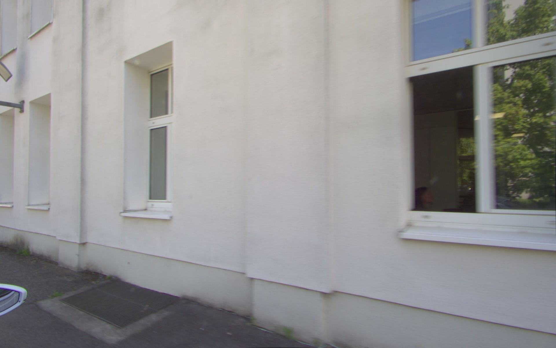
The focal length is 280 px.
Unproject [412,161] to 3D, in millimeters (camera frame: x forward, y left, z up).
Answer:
(2641, -1247, 159)

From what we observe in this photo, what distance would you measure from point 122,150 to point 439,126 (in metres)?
6.63

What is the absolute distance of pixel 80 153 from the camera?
4.91 m

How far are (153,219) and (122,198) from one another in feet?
2.84

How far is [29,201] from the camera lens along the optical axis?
6320 millimetres

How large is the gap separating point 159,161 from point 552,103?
25.0 ft

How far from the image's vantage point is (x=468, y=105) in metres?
6.01

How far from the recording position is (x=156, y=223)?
12.7 ft

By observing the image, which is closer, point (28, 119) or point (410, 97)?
point (410, 97)

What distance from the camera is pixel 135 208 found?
4.54m

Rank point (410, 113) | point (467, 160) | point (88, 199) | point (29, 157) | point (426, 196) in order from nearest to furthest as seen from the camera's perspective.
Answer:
point (410, 113), point (426, 196), point (88, 199), point (29, 157), point (467, 160)

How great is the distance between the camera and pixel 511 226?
223cm

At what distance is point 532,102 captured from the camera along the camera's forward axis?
5.79m

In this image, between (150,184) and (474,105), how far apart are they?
6694 mm

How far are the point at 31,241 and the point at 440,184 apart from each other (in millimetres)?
9022

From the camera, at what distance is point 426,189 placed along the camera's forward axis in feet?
12.0

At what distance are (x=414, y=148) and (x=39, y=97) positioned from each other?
7.44m

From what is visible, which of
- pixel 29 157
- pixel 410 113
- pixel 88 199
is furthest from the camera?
pixel 29 157

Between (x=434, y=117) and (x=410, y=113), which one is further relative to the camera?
(x=434, y=117)

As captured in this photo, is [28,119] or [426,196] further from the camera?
[28,119]

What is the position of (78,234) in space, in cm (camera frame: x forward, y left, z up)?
(486, 341, -90)

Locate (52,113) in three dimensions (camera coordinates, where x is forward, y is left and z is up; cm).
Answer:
(573, 454, 127)

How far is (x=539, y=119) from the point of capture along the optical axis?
5723mm
